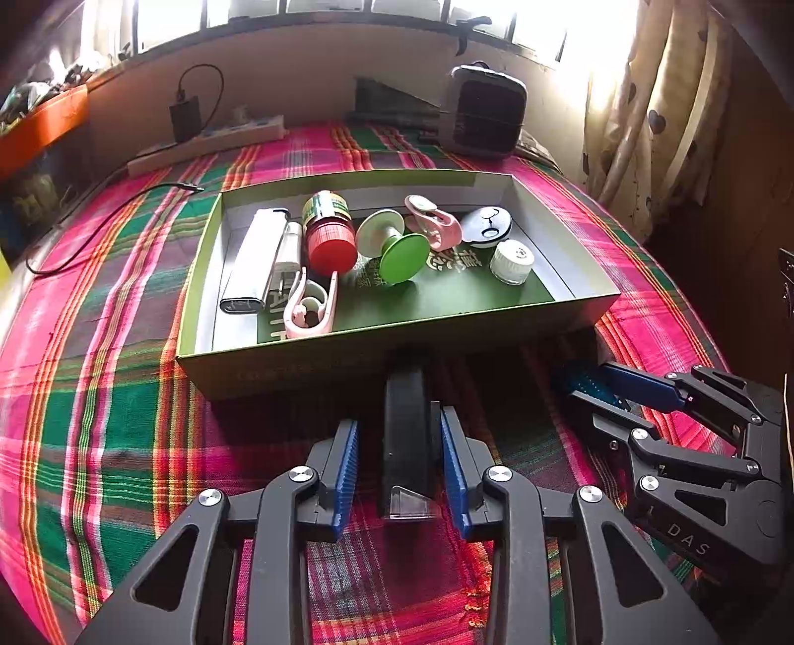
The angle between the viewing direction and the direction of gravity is 40 degrees.
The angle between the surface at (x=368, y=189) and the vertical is 11 degrees.
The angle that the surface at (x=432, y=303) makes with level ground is 1 degree.
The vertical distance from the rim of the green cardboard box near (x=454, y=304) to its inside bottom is 3.5 cm.
